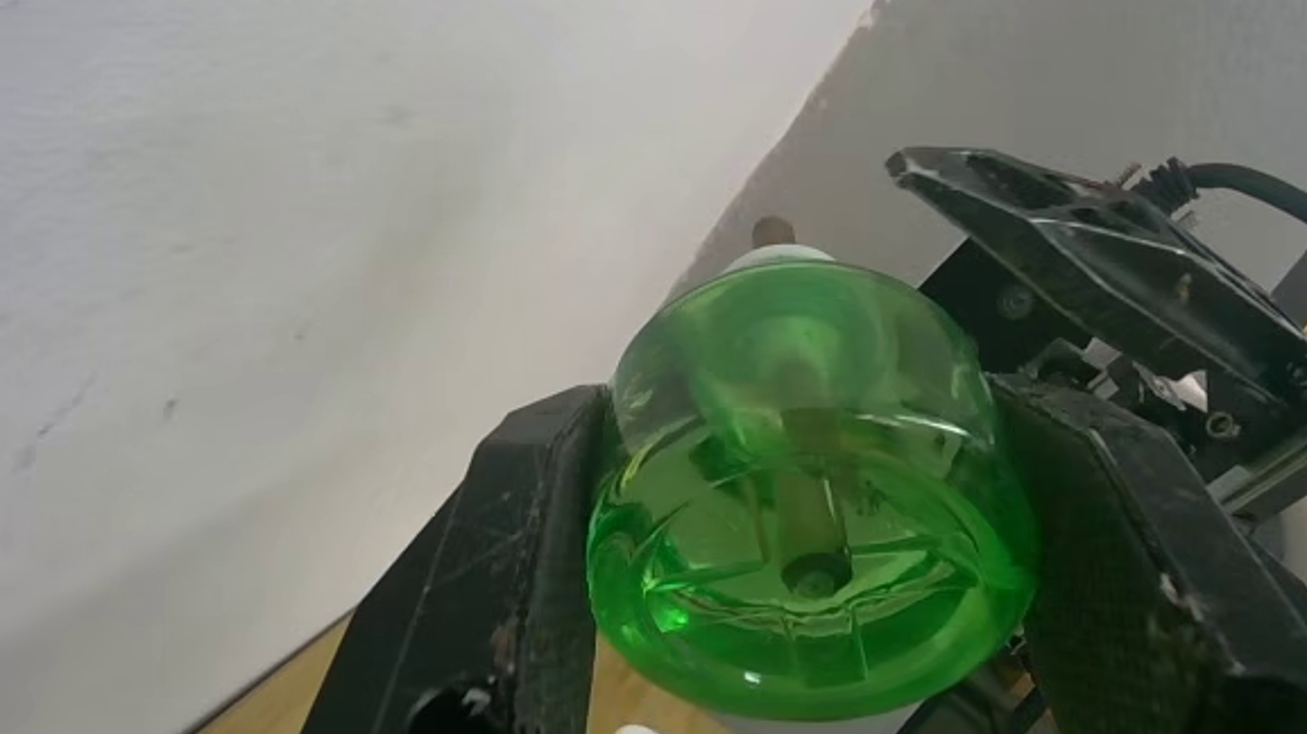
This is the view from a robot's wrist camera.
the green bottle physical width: 3.9 centimetres
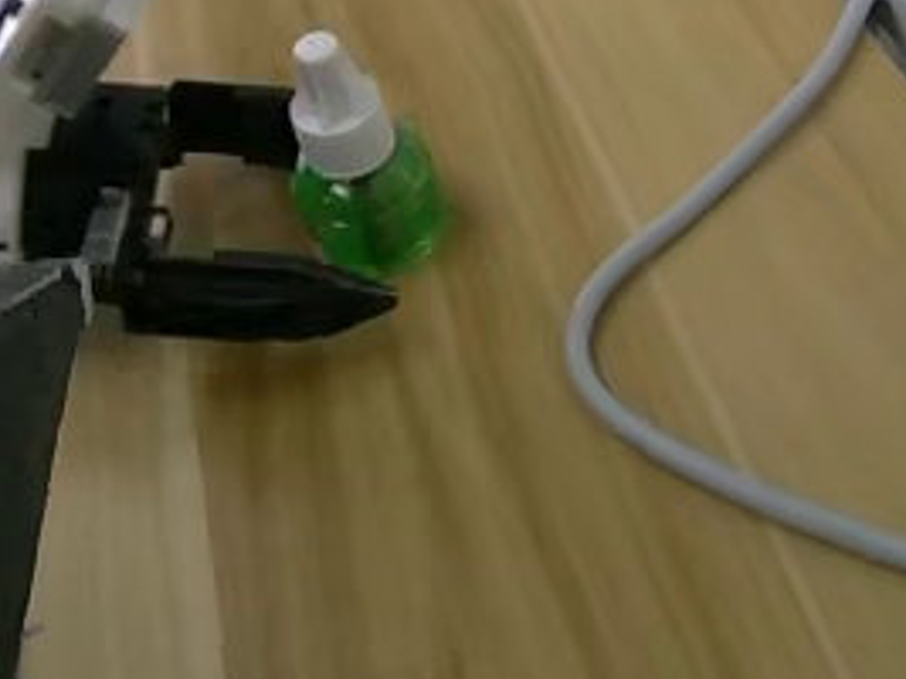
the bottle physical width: 4.0 centimetres
